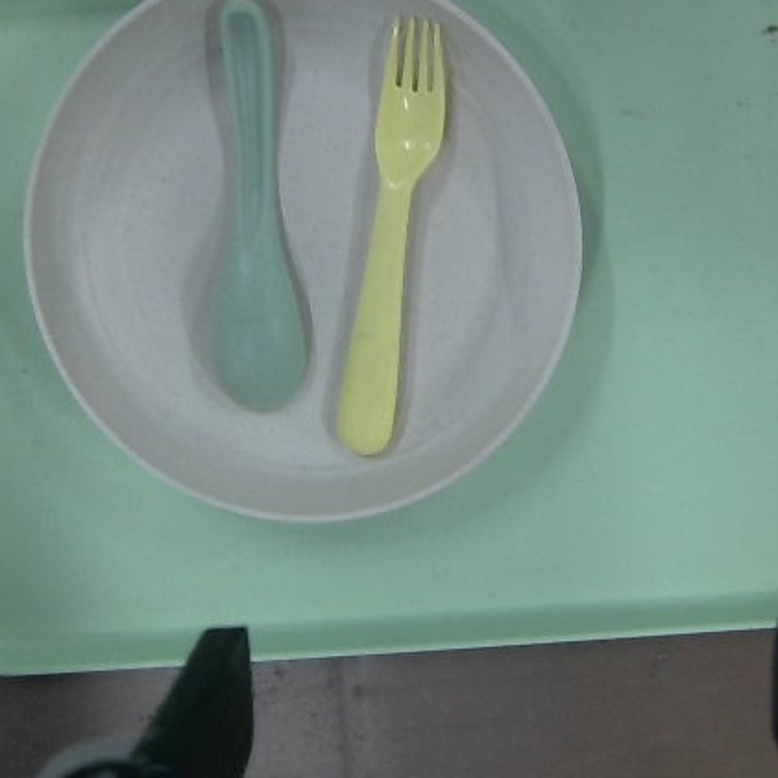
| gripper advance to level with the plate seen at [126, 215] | 17.3 centimetres |
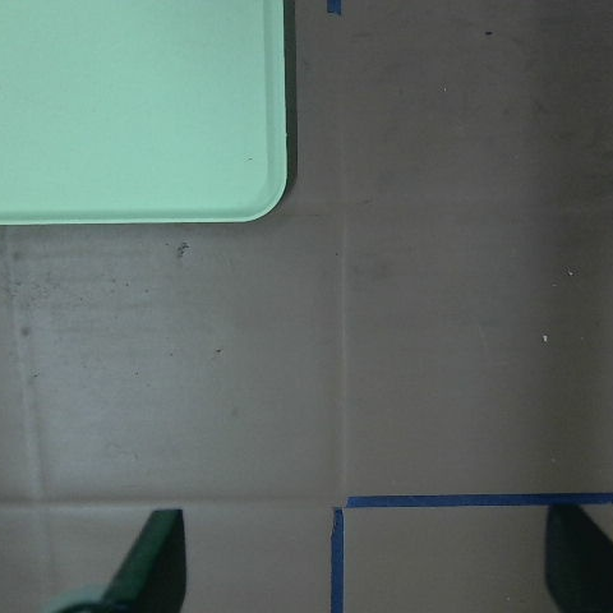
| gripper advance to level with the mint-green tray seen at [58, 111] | 28.0 centimetres |
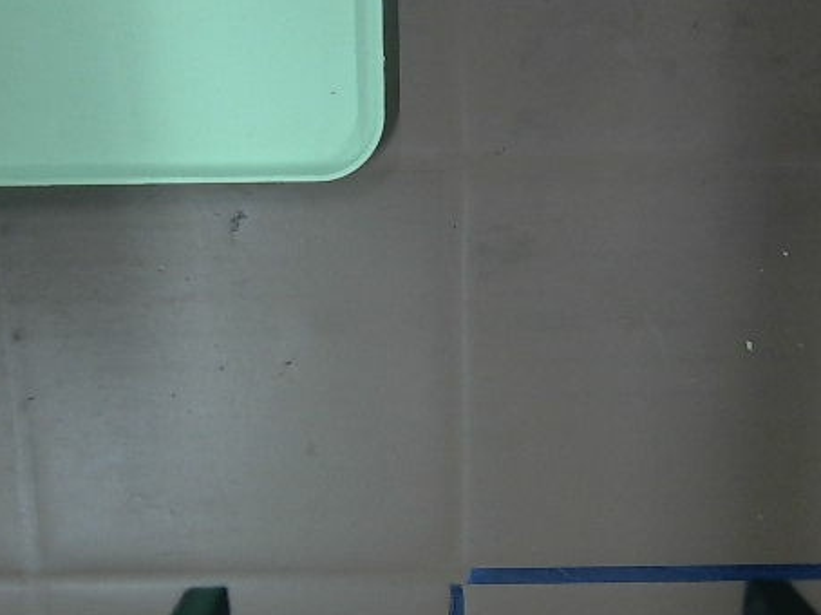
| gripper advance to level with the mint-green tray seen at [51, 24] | 28.3 centimetres |
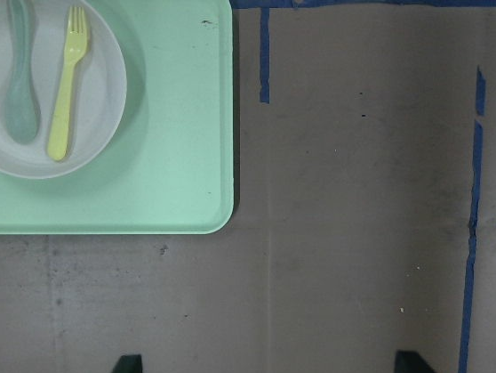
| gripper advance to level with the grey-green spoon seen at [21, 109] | 30.3 centimetres |
